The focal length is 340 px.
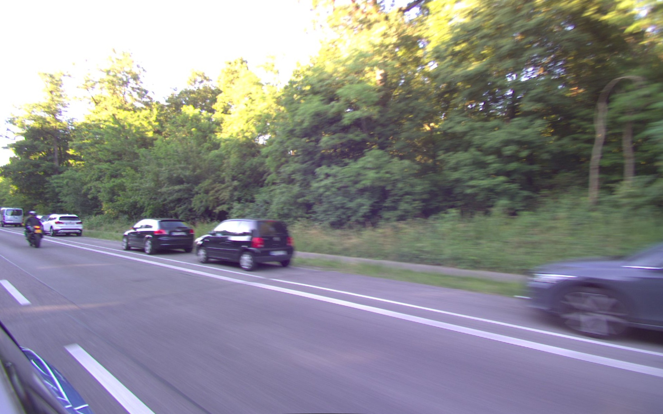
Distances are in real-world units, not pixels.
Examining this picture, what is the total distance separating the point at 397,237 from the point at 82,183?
1788 inches

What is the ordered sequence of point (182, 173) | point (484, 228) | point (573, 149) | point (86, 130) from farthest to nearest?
point (86, 130)
point (182, 173)
point (573, 149)
point (484, 228)

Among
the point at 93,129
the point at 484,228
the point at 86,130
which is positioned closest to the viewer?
the point at 484,228

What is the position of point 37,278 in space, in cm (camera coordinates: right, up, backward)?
(-690, -168, -823)

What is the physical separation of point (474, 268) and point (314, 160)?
10.6 meters

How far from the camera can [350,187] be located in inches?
768

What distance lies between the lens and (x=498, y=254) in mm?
10535

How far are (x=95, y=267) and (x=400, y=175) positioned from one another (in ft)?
39.7

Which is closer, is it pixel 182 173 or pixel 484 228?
pixel 484 228

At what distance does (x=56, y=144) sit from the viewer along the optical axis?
2054 inches

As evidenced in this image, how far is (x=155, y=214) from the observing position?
2932cm

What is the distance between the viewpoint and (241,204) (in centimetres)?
2450

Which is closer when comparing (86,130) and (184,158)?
(184,158)

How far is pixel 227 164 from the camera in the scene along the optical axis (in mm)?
23429

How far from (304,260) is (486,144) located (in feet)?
37.4

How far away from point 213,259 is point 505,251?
8.95m

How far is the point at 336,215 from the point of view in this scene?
16.6m

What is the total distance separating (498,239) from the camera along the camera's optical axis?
11288 mm

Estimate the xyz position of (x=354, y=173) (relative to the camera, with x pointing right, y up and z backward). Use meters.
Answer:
(1.35, 1.51, -16.59)

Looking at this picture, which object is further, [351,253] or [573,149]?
[573,149]

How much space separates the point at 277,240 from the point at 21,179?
60647mm

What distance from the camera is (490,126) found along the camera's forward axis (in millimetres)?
16064

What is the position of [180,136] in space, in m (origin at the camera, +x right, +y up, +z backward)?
(-12.66, 5.87, -29.90)
